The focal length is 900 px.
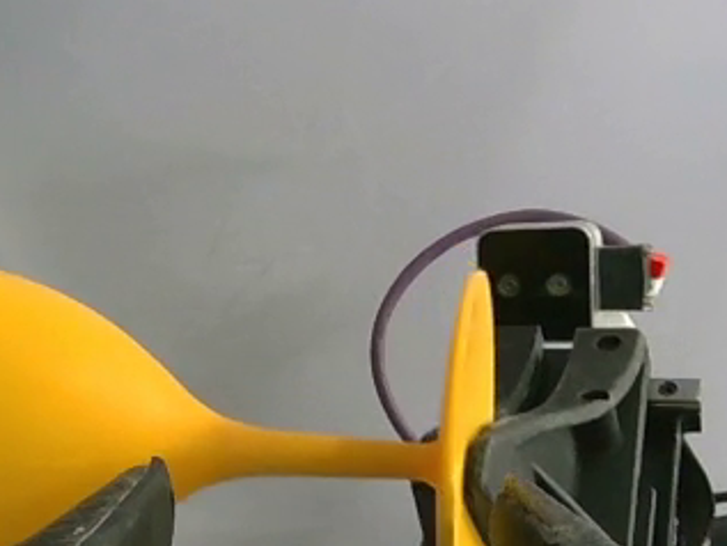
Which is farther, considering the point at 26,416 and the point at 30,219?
the point at 30,219

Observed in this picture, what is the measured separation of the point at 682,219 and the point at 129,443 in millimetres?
555

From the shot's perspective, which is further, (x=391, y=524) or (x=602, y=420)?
(x=391, y=524)

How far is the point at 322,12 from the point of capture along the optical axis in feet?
2.202

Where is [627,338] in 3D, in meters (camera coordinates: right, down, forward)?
(0.081, 0.020, 0.277)

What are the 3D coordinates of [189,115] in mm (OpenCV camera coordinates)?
(-136, -121, 713)

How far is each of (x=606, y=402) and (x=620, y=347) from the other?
1.30 inches

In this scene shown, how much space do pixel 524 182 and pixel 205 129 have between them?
249 mm

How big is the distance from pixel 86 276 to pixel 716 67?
51.5 cm

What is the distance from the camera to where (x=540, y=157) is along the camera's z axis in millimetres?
660

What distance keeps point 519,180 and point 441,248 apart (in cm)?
7.5

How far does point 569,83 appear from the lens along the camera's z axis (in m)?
0.642

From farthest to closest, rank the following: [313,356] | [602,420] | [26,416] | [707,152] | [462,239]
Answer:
[313,356]
[462,239]
[707,152]
[602,420]
[26,416]

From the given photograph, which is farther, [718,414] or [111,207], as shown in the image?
[111,207]

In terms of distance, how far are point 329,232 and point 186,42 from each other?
0.590 feet

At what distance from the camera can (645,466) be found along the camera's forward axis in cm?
27.5

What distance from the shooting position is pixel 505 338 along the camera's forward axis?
292 mm

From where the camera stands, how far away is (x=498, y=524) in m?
0.126

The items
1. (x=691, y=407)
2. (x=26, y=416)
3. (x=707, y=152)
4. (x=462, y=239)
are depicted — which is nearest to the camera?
(x=26, y=416)

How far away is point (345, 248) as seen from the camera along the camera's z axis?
0.712m

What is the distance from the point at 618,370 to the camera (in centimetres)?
26.2

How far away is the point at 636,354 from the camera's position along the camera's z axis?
270mm

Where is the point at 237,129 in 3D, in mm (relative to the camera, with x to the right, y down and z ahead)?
(-98, -109, 707)
